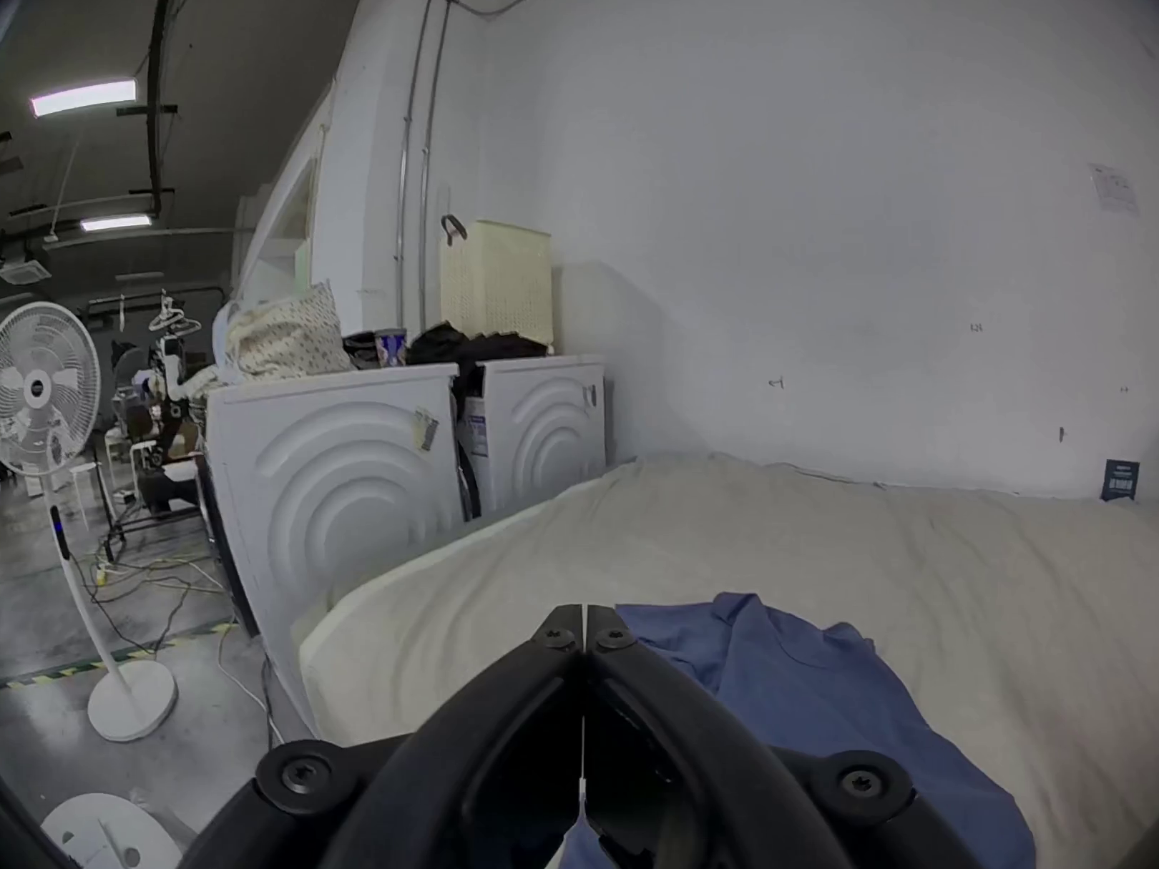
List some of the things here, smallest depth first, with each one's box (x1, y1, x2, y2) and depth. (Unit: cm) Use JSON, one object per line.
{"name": "patterned fabric bag", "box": [225, 281, 354, 381], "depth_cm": 65.7}
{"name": "white washing machine", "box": [207, 364, 462, 725], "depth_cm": 68.7}
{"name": "black cloth", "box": [406, 321, 548, 520], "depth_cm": 118.7}
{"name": "white washing machine", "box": [459, 355, 605, 516], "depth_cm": 119.2}

